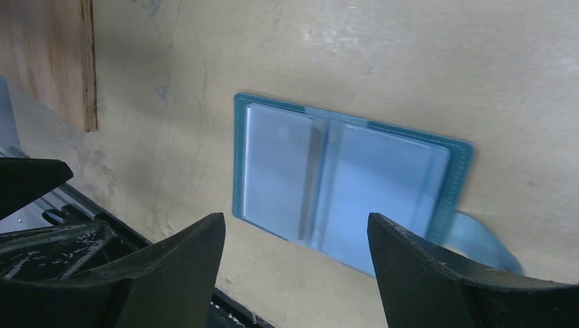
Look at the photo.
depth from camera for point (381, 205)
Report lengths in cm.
I'd say 18.5 cm.
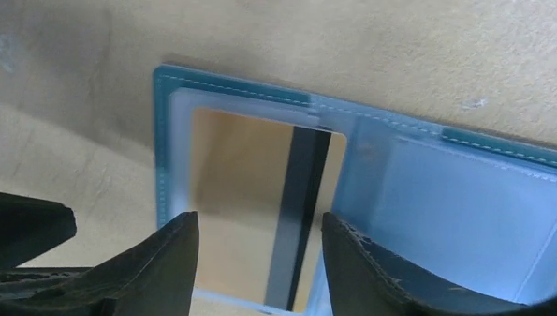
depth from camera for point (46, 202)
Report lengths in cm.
I'd say 13.9 cm.
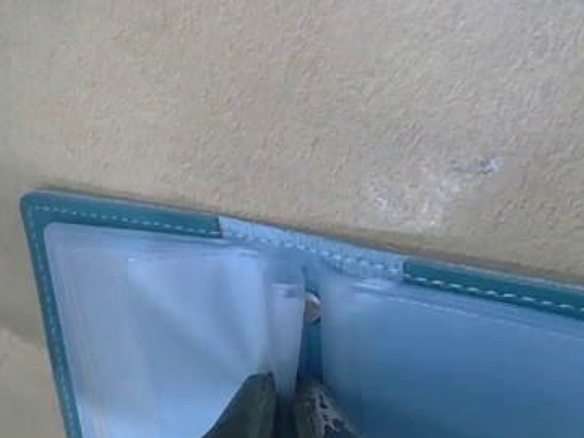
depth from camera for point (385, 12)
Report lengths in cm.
I'd say 11.8 cm.
